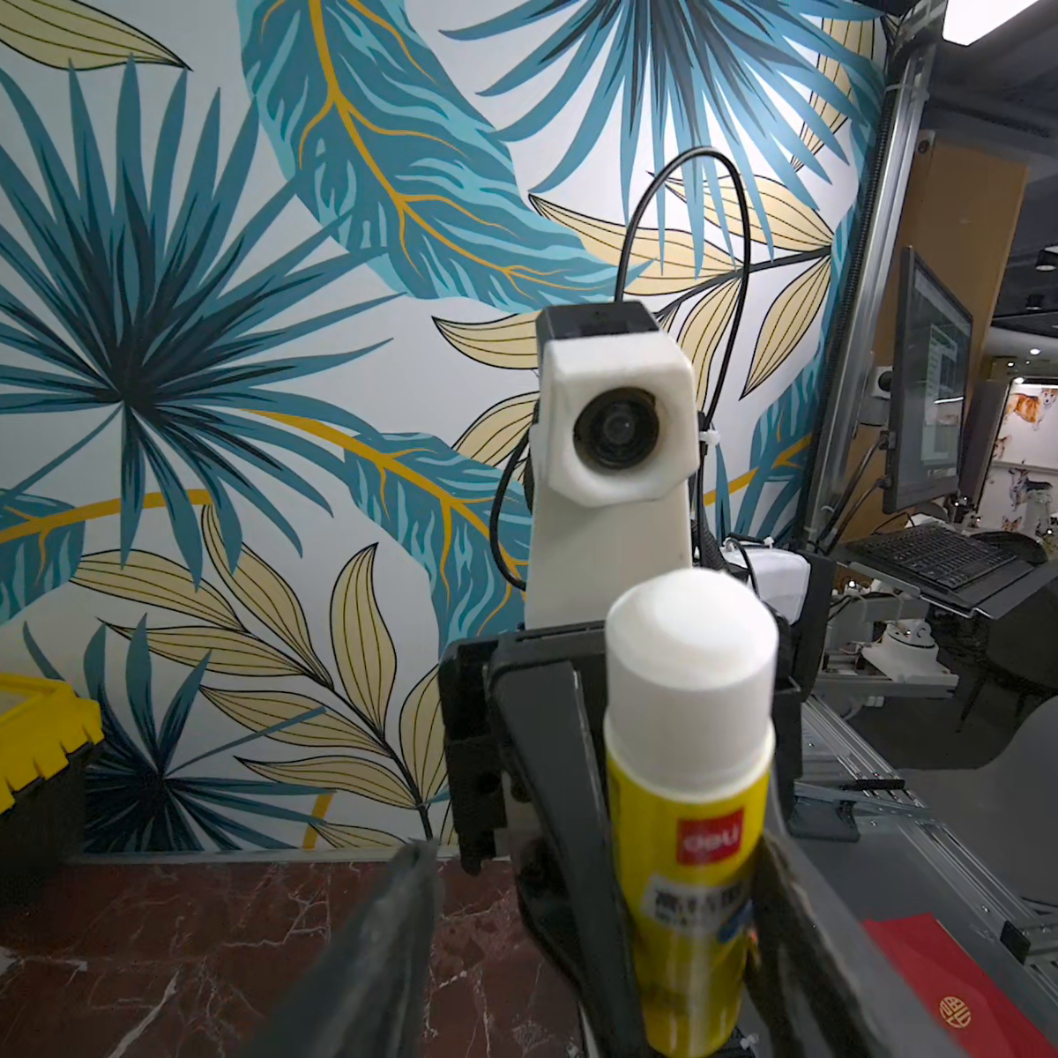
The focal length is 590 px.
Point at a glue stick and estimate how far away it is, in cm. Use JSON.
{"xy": [690, 629], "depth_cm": 8.0}
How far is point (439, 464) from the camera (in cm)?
65.6
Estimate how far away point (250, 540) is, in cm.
63.9
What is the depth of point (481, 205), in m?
0.600
